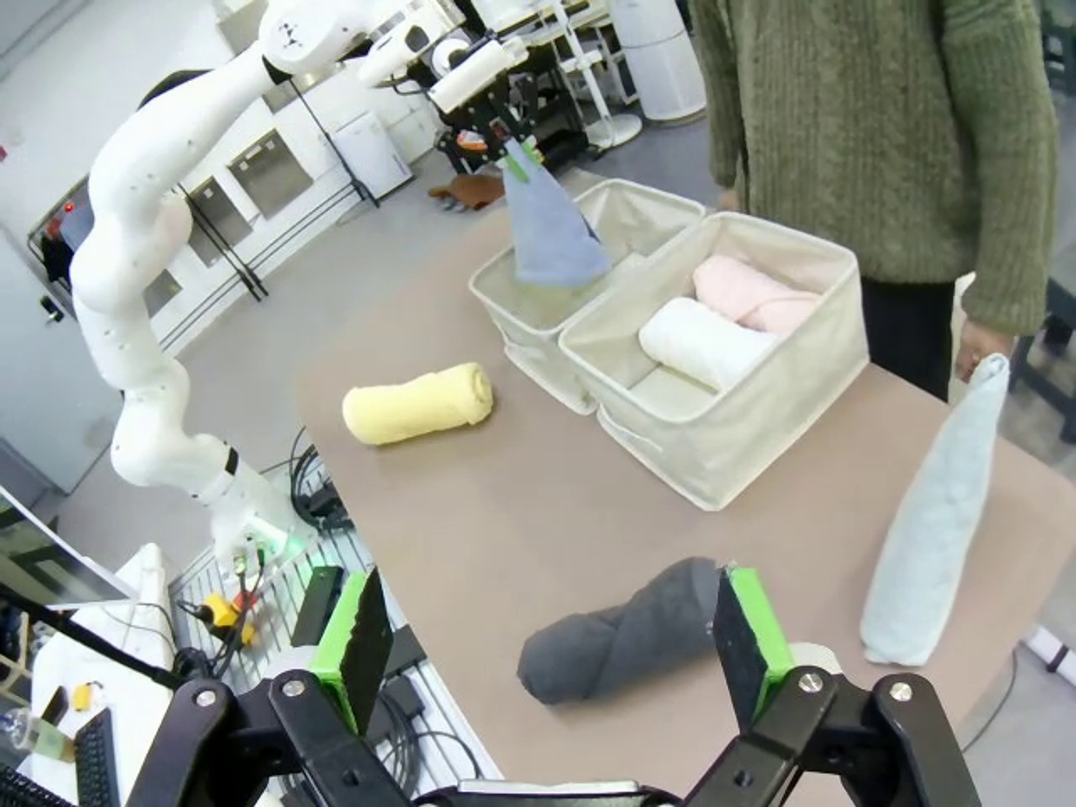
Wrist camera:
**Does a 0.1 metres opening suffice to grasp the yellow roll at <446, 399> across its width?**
Yes.

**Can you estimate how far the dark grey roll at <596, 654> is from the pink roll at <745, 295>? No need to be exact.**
~44 centimetres.

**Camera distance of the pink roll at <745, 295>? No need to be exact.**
~68 centimetres.

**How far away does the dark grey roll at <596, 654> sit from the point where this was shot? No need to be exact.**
~49 centimetres.

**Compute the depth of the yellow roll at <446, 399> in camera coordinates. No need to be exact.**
~81 centimetres.

